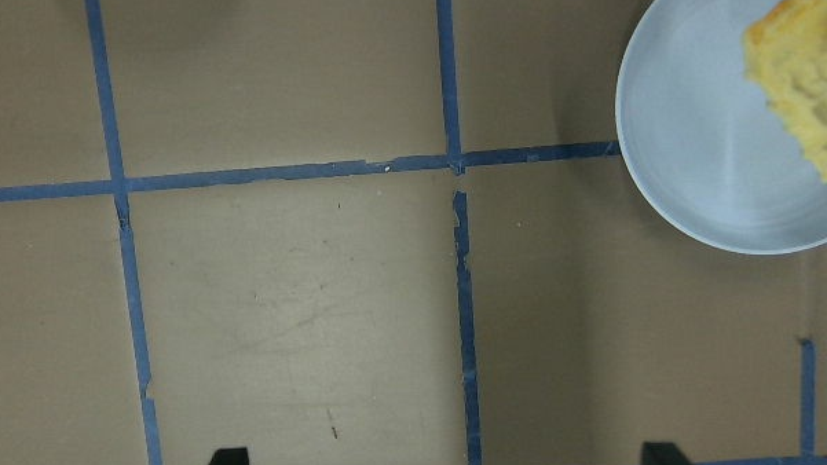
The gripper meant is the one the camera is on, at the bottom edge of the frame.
Q: Left or right: where is the bread relative to the jaws?
A: Relative to the end effector, the bread falls on the right.
Q: How much reach is still needed along the approach axis to get level with the bread?
A: Along the gripper's pointing direction, the bread lies ahead of the fingertips by 24.3 centimeters.
Q: Looking through the wrist camera, do I go up or down to face the bread head-on?
A: In the wrist camera image, pointing straight at the bread requires the gripper to move up.
